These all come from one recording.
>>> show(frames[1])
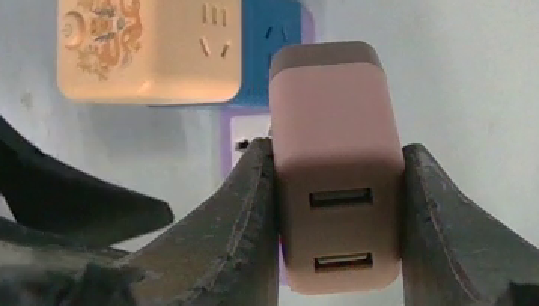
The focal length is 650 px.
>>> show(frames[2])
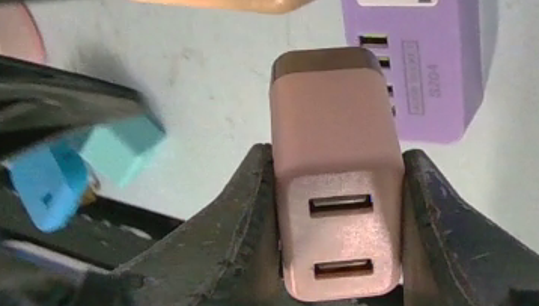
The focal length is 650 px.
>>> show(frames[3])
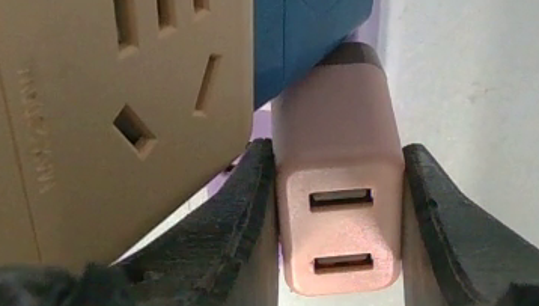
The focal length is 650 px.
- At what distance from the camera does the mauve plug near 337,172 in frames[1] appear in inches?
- 4.9 inches
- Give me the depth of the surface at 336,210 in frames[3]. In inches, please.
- 4.9 inches
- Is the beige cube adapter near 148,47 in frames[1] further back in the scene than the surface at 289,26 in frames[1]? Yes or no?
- no
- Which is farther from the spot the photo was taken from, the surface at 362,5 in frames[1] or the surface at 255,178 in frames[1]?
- the surface at 362,5 in frames[1]
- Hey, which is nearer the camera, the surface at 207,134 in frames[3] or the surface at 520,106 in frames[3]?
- the surface at 207,134 in frames[3]
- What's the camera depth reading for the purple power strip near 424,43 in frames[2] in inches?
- 9.8 inches
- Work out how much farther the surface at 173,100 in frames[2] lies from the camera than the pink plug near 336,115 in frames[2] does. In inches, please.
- 9.6 inches
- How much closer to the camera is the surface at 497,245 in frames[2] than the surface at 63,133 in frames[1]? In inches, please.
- 15.5 inches
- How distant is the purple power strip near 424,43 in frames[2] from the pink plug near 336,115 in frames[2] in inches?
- 5.1 inches
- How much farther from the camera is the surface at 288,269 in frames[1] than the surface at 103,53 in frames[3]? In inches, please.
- 1.8 inches
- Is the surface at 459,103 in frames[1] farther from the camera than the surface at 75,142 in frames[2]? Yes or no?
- no
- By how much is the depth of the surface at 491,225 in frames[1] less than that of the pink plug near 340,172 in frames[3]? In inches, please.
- 1.1 inches
